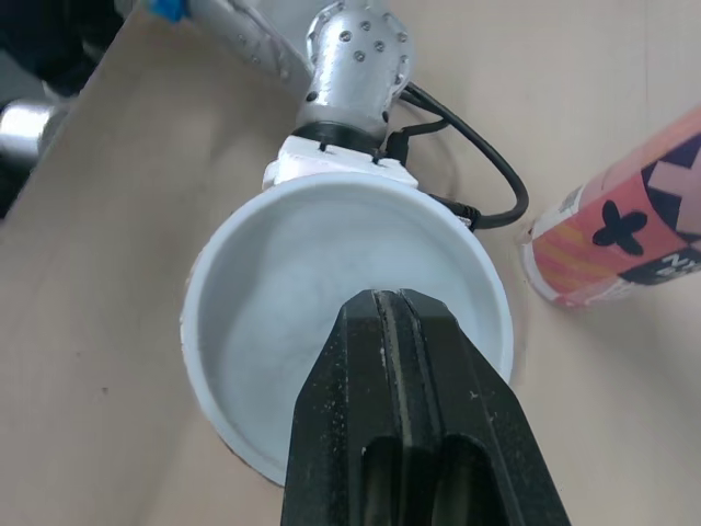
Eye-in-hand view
Between the white lid @ x=330, y=285 and point x=493, y=410, which is nearer the lens? Answer in a sentence.
Answer:
Between point x=493, y=410 and the white lid @ x=330, y=285, the lens is nearest to point x=493, y=410.
What distance is point x=519, y=235 from the camera at? Tell me briefly.
Answer:
The depth at point x=519, y=235 is 10.9 in.
Quick one: depth of point x=121, y=300? Answer in a sentence.
Answer:
From where the picture was taken, point x=121, y=300 is about 8.5 in away.
Which object, point x=524, y=235 or point x=257, y=294, has more distance to the camera? Answer in a sentence.
Answer:
As for point x=524, y=235 and point x=257, y=294, the farther away is point x=524, y=235.
